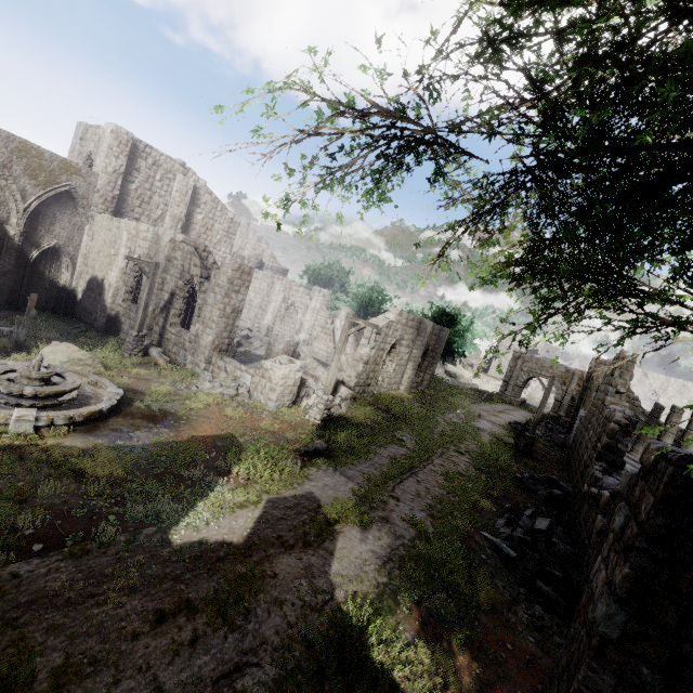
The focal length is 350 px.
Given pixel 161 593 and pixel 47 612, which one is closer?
pixel 47 612

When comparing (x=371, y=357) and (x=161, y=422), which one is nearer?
(x=161, y=422)

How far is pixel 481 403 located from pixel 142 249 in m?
30.3

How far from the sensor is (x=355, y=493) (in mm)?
9812

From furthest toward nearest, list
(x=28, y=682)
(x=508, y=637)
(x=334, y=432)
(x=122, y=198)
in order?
1. (x=122, y=198)
2. (x=334, y=432)
3. (x=508, y=637)
4. (x=28, y=682)

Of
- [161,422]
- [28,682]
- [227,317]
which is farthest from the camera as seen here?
[227,317]

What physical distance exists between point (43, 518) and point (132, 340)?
40.5ft

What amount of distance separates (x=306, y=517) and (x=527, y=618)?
16.7 ft

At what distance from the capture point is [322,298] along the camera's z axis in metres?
31.1

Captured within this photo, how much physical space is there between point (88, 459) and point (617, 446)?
49.4ft

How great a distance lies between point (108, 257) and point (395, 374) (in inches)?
815

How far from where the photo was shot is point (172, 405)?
39.4 feet

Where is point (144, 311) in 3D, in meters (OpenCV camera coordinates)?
(-9.87, -1.72, 16.94)

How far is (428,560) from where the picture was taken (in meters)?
7.89

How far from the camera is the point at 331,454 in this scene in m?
12.1

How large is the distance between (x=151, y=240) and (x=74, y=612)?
786 inches

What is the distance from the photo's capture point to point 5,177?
64.3 feet

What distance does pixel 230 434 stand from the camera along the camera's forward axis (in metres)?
10.9

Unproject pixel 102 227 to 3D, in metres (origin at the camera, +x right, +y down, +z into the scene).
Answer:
(-16.38, -7.96, 23.25)

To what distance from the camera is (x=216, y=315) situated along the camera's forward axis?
1639cm

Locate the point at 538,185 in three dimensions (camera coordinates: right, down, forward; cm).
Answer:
(162, -136, 293)

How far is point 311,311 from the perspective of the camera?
31172 mm

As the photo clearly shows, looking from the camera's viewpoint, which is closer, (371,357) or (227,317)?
(227,317)
